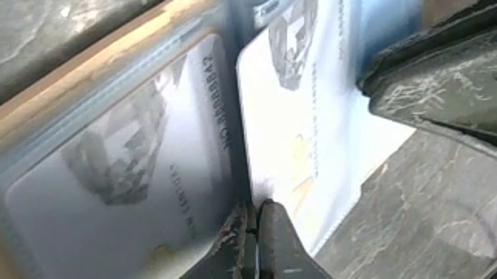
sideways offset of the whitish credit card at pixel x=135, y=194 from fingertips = left 2.4cm
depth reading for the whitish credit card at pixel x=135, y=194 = 12.0cm
